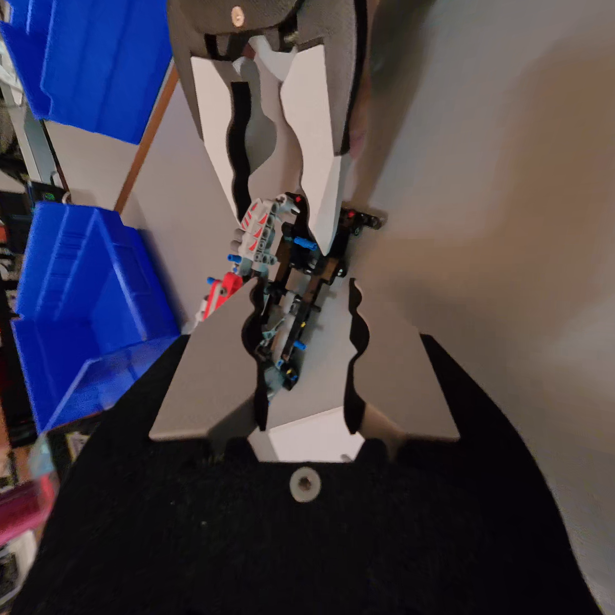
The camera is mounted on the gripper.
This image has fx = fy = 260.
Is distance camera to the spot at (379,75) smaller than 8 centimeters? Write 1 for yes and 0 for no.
0
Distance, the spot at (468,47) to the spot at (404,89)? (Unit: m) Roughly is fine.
0.04 meters
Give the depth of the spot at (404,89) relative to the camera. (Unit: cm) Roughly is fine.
17 centimeters
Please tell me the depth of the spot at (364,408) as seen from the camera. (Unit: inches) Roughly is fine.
3 inches
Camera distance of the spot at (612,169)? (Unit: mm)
126 millimeters
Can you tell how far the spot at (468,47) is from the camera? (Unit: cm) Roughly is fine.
15 centimeters
